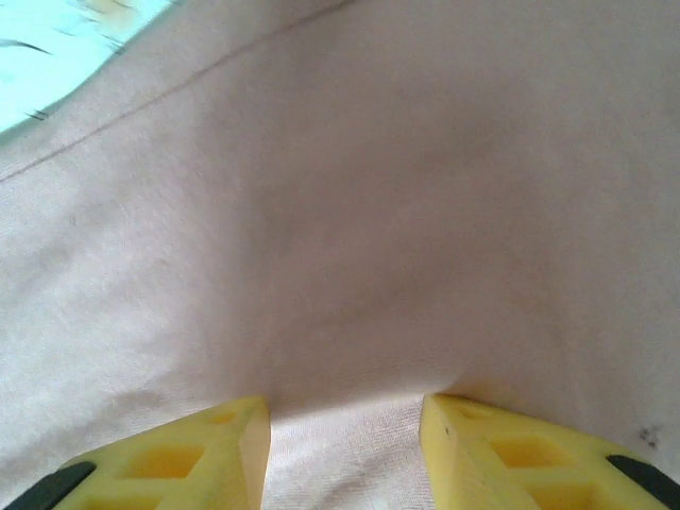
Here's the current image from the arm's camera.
Query: How much should the hand move in the plane at right angles to the fingers to point right at the cloth located at (338, 209)? Give it in centimetres.
Result: Left 0.2 cm, then up 4.2 cm
Query: How much farther forward along the tool axis is the cloth located at (338, 209) than the fingertips? Give it in centimetres.
Result: 1.8 cm
